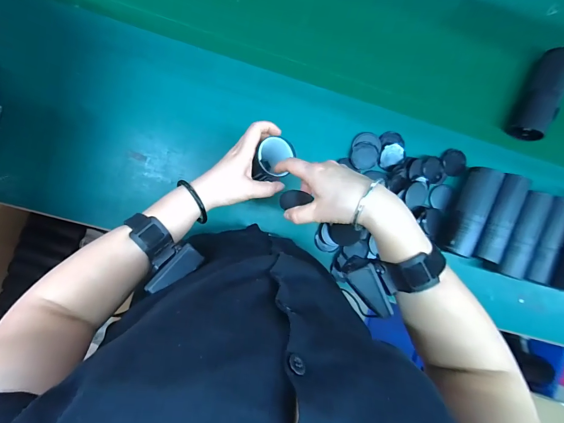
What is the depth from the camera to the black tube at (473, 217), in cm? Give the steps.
Edges: (489, 168), (454, 253)
True size across the view ≈ 17.0 cm
Size in the image = sqrt((489 - 454)^2 + (253 - 168)^2) = 92 px
Focal length ≈ 310 px
Depth = focal length * true size / size in the image = 310 * 17.0 / 92 = 57.3 cm
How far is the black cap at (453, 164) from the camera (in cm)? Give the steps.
Edges: (453, 148), (453, 176)
True size across the view ≈ 5.3 cm
Size in the image = 176 - 148 = 28 px
Depth = focal length * true size / size in the image = 310 * 5.3 / 28 = 58.7 cm
